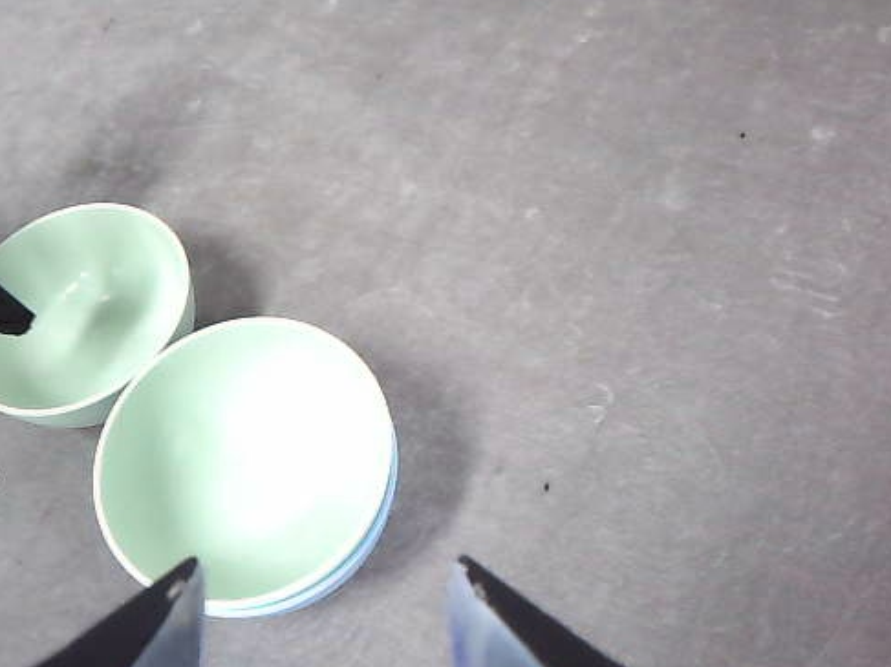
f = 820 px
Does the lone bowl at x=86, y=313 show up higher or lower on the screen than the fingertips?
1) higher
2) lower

1)

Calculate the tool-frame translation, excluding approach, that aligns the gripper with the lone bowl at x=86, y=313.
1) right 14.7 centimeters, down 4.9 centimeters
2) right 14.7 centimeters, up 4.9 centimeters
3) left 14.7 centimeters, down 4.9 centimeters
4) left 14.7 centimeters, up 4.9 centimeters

3)

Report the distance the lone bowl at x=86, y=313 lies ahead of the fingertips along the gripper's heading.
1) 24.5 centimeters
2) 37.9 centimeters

2)

